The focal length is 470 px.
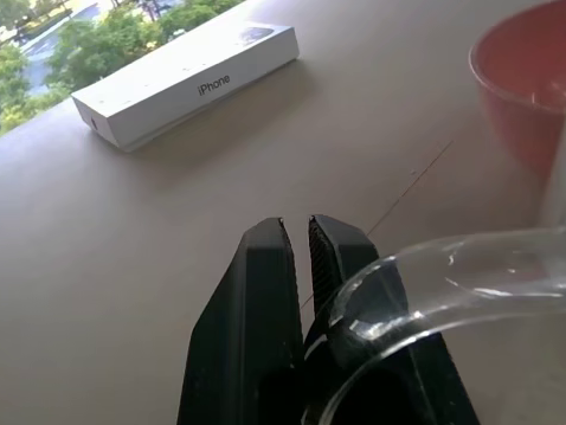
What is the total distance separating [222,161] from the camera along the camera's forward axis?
30.4cm

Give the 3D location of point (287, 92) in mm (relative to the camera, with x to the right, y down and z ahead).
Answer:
(4, -90, 360)

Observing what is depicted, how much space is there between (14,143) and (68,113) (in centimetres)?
5.7

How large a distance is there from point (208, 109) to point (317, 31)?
0.473ft

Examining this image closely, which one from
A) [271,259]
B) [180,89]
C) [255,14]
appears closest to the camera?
[271,259]

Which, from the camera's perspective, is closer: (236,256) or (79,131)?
(236,256)

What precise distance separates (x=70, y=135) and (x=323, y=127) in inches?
9.30

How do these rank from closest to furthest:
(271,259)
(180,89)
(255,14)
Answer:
(271,259)
(180,89)
(255,14)

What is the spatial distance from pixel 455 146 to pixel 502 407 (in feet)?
0.463

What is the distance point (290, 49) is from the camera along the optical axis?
15.73 inches

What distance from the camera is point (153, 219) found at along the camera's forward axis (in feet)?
0.887

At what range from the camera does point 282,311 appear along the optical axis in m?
0.067

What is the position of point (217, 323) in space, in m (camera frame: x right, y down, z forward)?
(-0.009, 0.016, 0.068)

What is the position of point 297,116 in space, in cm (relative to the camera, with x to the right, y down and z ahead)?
(1.1, -6.5, 32.4)

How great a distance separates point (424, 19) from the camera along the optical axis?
399 mm

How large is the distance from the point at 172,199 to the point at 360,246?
21.5 centimetres

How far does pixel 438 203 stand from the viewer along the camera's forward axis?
21.6 centimetres

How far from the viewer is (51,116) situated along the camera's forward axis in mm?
462

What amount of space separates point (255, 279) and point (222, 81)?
32.2 centimetres

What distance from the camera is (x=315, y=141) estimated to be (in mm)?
291

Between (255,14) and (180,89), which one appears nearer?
(180,89)

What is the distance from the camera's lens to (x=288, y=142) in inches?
11.80
